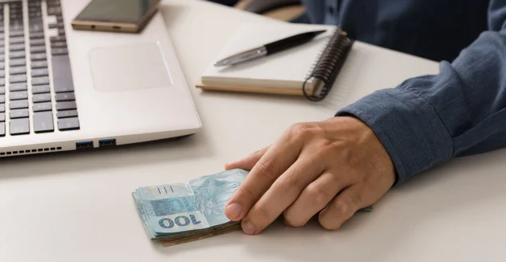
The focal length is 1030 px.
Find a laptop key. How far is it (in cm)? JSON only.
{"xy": [61, 73], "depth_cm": 85.2}
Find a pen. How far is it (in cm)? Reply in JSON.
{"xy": [269, 49], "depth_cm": 89.9}
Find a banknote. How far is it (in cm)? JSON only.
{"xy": [189, 208], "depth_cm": 72.3}
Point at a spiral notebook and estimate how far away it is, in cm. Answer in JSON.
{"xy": [281, 65], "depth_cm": 87.9}
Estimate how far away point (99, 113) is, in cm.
79.7
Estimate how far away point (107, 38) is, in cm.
92.4
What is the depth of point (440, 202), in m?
0.751
